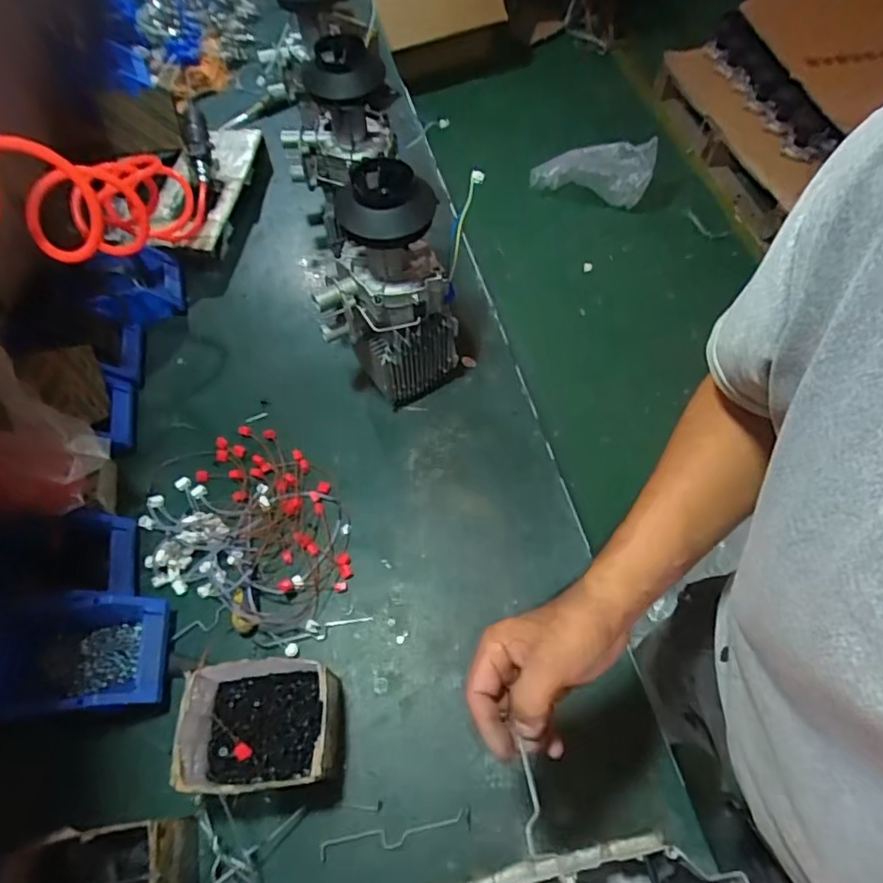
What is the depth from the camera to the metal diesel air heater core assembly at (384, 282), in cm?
73.1
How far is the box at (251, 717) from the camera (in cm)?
59.8
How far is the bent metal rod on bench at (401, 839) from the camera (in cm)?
58.4
